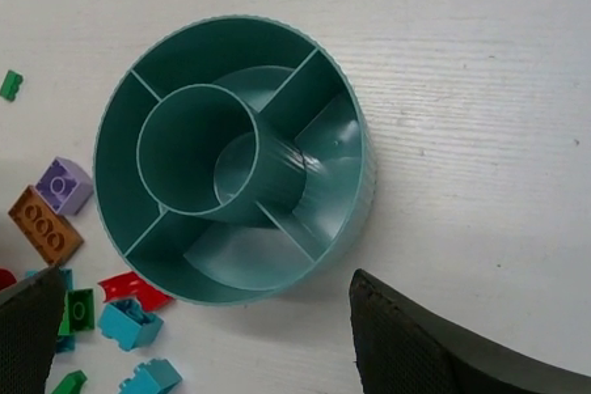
how far in front of the tool tip is the teal bowl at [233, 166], along the approach
I need it in millimeters. 157 millimetres.
Please check if the fingers are aligned to the teal bowl within 44 millimetres. Return a boolean. False
find the forward offset of the block at [47, 229] from the fingertips along the gripper's axis
I need it in millimeters. 168 millimetres.
Give me the side offset to the block at [47, 229], measured from the fingertips. I need it in millimeters. Left by 135 millimetres.
